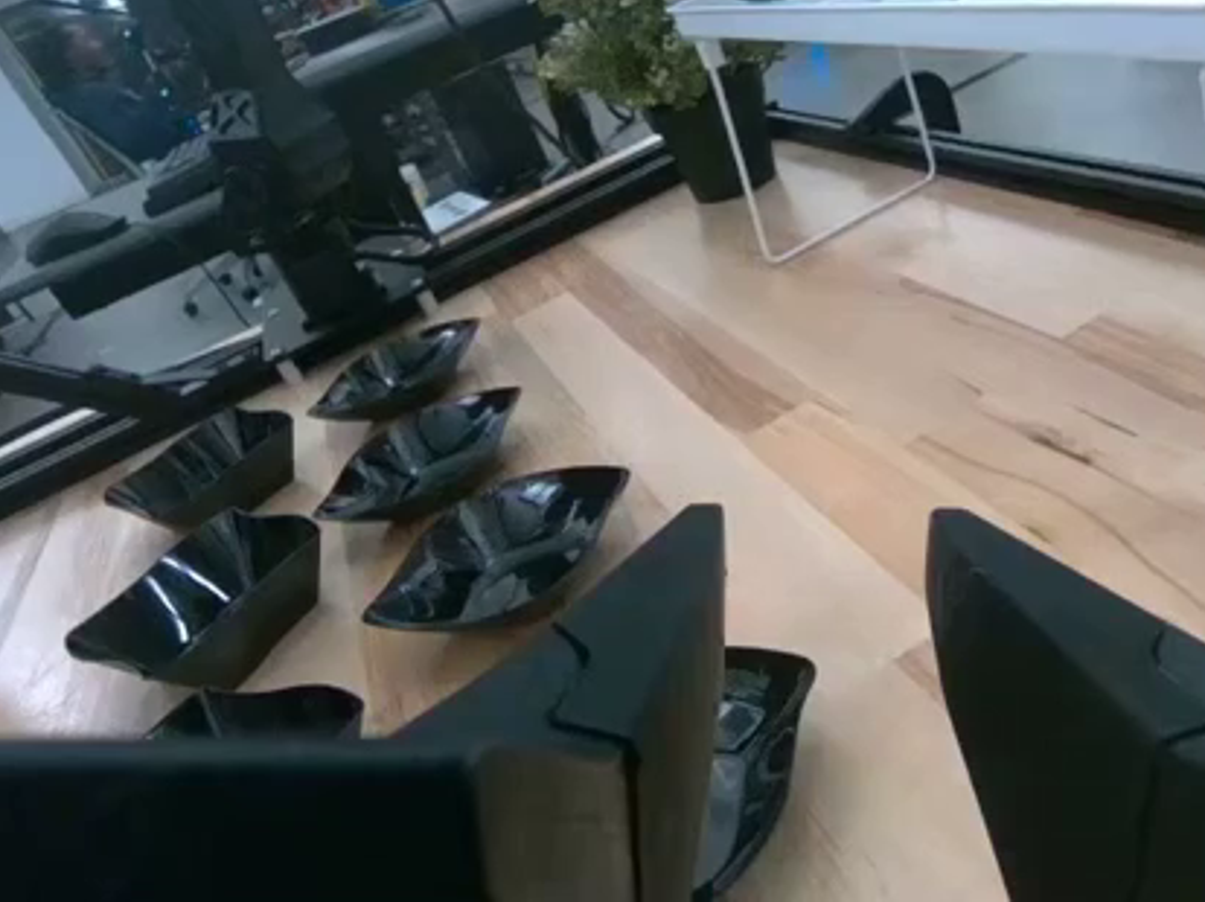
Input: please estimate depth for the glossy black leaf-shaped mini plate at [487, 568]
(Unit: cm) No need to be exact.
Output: 36
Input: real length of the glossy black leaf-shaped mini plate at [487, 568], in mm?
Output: 98
